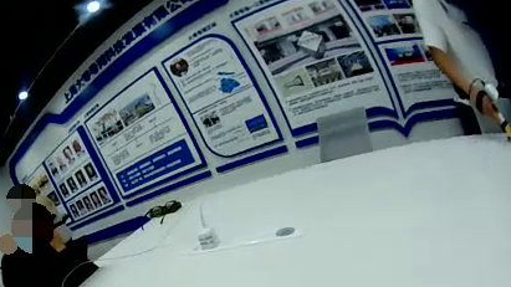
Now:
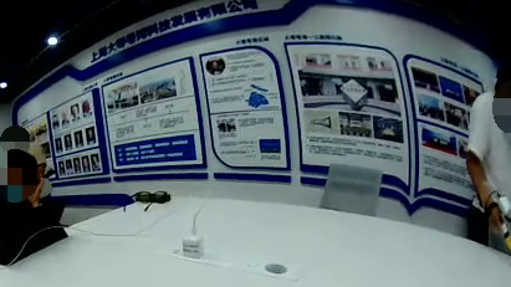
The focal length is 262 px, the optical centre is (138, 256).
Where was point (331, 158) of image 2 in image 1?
[315, 113]
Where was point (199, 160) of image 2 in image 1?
[198, 161]
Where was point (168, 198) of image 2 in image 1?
[179, 205]
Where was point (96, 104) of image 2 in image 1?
[85, 141]
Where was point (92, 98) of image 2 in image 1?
[80, 136]
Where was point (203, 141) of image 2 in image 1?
[195, 141]
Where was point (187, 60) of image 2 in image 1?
[152, 71]
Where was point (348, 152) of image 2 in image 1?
[328, 101]
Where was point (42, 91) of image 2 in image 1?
[31, 144]
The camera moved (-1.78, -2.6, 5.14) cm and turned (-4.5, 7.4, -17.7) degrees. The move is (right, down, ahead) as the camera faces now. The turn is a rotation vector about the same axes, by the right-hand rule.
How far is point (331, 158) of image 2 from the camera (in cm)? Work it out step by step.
Same point in image 1: (315, 113)
Lens distortion: too large to triangulate
Depth by eye: about 147.1 cm
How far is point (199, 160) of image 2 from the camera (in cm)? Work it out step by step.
Same point in image 1: (198, 161)
Lens distortion: too large to triangulate
Depth by eye: about 224.1 cm
